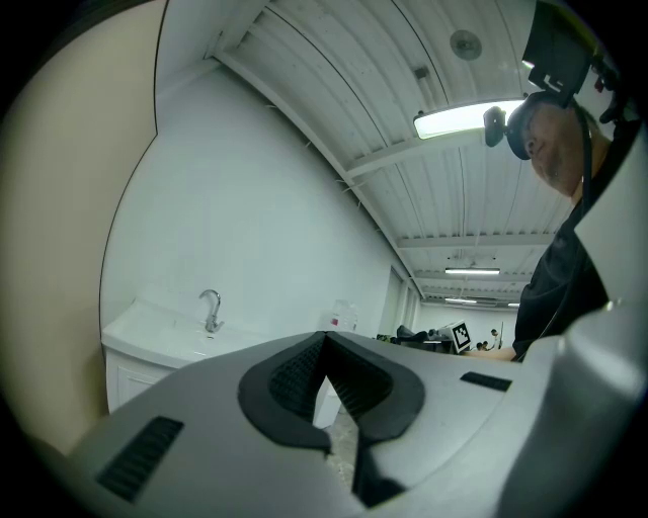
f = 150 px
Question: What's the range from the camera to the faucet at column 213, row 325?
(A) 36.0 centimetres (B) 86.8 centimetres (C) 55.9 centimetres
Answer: (B) 86.8 centimetres

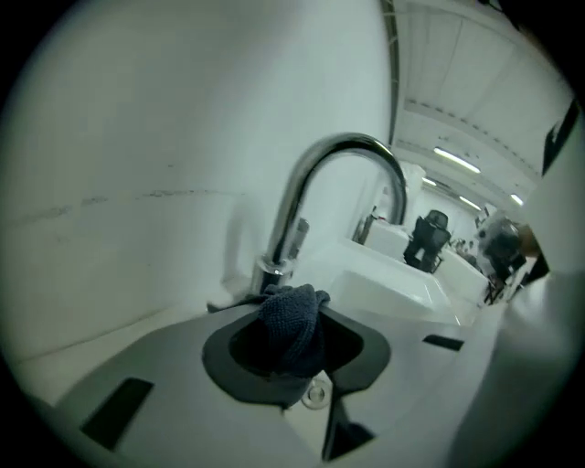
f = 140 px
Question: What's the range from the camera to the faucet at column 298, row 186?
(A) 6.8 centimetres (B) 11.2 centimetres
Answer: (B) 11.2 centimetres

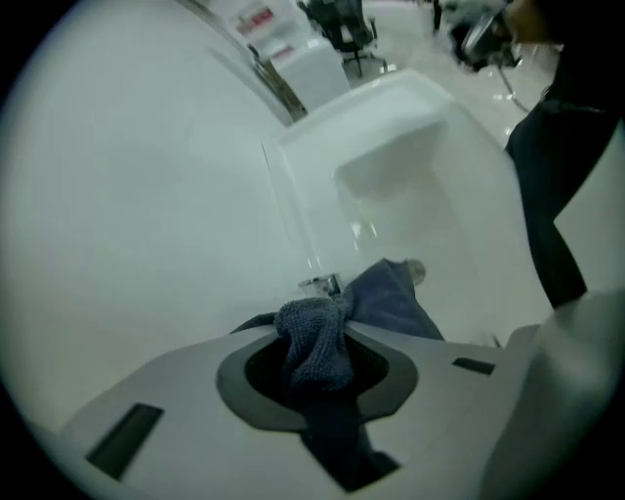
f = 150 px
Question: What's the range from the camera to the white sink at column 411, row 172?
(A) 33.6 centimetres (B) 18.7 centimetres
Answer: (A) 33.6 centimetres

